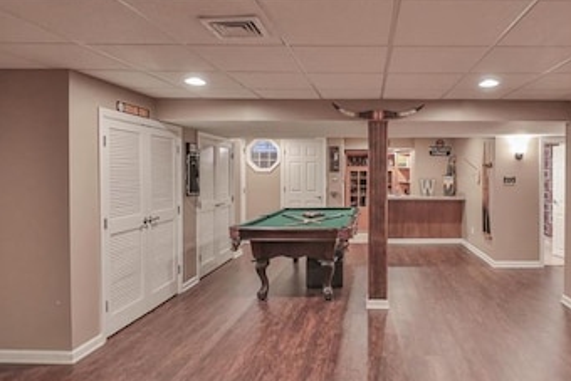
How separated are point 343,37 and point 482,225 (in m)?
5.72

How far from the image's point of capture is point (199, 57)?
309cm

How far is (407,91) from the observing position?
3.99 meters

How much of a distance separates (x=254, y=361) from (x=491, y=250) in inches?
188

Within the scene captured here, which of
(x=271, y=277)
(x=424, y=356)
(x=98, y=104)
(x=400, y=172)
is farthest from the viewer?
(x=400, y=172)

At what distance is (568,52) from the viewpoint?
2.47 metres

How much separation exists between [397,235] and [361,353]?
545 cm

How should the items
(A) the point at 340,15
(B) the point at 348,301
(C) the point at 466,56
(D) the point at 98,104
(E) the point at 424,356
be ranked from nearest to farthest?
(A) the point at 340,15 → (C) the point at 466,56 → (E) the point at 424,356 → (D) the point at 98,104 → (B) the point at 348,301

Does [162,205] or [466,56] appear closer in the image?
[466,56]

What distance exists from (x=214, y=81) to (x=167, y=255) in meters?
2.31

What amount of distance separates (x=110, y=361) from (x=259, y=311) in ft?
5.05

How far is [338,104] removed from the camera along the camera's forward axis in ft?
15.0

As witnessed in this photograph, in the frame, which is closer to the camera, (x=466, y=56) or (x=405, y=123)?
(x=466, y=56)

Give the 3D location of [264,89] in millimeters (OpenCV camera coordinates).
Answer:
(-148, -971, 4149)

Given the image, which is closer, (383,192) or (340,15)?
(340,15)

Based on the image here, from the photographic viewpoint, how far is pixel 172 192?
526cm

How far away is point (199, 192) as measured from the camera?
605cm

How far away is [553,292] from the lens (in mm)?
4756

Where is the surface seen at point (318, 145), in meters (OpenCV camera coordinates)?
(0.81, -0.98, 9.09)

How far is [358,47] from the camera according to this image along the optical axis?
2.64m

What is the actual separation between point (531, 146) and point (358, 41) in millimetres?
4987

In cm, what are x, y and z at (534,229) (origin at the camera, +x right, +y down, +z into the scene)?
(401, 62, 612)

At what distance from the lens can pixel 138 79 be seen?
3923mm
